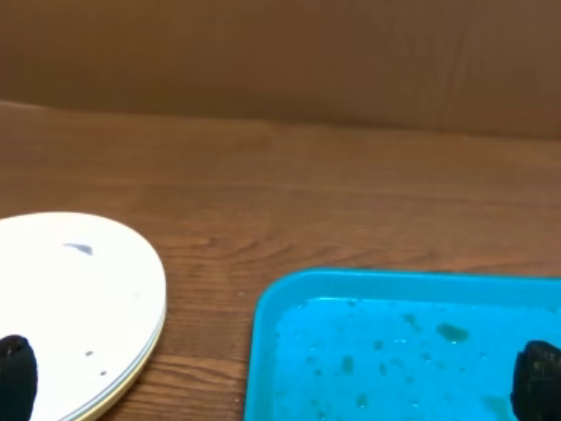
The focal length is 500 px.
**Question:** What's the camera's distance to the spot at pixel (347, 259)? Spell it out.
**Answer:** thirty-eight centimetres

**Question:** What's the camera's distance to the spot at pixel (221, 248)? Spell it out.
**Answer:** thirty-eight centimetres

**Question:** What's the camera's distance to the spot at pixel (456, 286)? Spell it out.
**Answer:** thirty-four centimetres

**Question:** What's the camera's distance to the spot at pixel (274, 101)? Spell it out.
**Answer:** sixty centimetres

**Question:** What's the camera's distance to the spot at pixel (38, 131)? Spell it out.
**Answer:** fifty-five centimetres

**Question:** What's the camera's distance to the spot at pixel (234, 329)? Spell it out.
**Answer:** thirty-one centimetres

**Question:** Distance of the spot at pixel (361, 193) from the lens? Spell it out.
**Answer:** forty-six centimetres

